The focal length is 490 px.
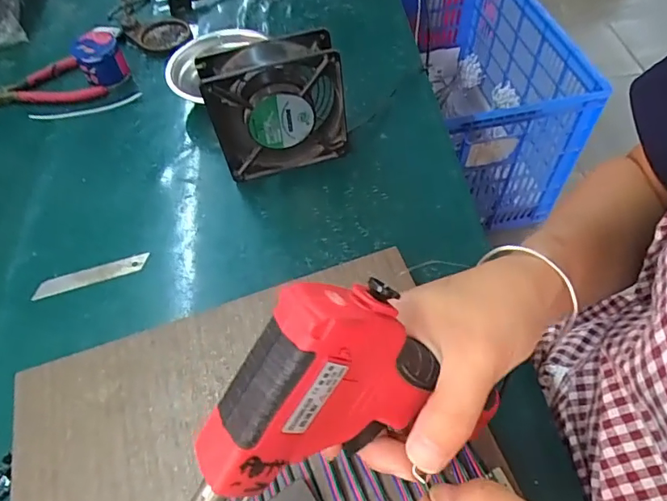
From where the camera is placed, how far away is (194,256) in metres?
0.44

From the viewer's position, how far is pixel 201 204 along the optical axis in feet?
1.57

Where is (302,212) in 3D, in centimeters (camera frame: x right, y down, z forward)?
(-3.0, -3.6, 46.8)

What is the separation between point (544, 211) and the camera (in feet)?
4.08

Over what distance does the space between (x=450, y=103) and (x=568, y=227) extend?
4.009 feet

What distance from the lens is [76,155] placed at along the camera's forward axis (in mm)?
527

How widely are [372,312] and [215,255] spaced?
0.29m

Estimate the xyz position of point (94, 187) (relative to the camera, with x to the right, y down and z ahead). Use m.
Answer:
(-0.245, -0.064, 0.506)

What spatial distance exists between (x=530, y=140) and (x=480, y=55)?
52.5 centimetres

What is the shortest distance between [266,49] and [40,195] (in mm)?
280

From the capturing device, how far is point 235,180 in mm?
489

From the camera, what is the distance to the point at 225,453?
180 millimetres

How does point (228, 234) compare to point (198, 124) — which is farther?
point (198, 124)

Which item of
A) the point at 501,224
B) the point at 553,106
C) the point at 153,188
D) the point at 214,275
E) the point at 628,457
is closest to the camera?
the point at 628,457

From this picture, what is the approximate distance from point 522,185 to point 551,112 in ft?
0.73

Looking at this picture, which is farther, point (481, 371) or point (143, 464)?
point (143, 464)

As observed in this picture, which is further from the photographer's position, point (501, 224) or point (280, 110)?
point (501, 224)

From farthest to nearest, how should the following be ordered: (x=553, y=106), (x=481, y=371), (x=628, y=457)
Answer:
(x=553, y=106) > (x=628, y=457) > (x=481, y=371)

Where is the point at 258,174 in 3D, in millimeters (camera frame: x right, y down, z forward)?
(-75, -76, 495)

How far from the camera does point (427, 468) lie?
207 mm

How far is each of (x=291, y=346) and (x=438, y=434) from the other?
7.9 cm

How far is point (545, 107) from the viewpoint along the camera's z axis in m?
0.95

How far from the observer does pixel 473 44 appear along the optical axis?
1.45 m
